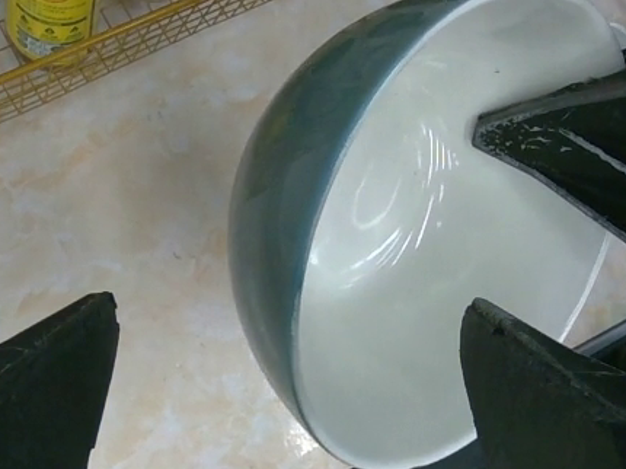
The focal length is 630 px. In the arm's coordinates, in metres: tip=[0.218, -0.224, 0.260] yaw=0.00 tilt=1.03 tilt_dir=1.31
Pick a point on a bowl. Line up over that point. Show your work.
Bowl: pixel (389, 226)
Going straight down, the gripper lands at: (279, 314)
Error right in the picture ~ 0.077 m
Error up in the picture ~ 0.032 m
Picture right, in the arm's axes = (cos(yaw), sin(yaw)) = (cos(0.00), sin(0.00)) = (1.000, 0.000)
Picture up, in the arm's axes = (-sin(yaw), cos(yaw)) = (0.000, 1.000)
Move = error right * picture right + error up * picture up = 0.077 * (1.000, 0.000) + 0.032 * (0.000, 1.000) = (0.077, 0.032) m
Target = tip + move = (0.218, -0.224) + (0.077, 0.032) = (0.295, -0.192) m
Distance to move = sqrt(0.077**2 + 0.032**2) = 0.083 m
Lined up before moving (within 0.02 m)? 0.083 >= 0.02, so no
